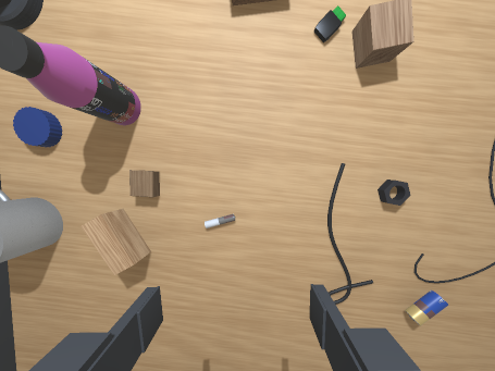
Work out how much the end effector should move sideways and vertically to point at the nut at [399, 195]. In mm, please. Right by 216 mm, up by 34 mm.
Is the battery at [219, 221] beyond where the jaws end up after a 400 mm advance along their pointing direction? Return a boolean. False
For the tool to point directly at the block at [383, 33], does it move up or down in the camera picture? Up.
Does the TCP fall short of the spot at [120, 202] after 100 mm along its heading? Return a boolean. True
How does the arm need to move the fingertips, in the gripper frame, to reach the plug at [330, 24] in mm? Right by 106 mm, up by 246 mm, forward by 200 mm.
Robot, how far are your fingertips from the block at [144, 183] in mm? Approx. 236 mm.
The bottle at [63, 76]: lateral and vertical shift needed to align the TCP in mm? Left by 153 mm, up by 149 mm.
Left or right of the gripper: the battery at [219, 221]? Left.
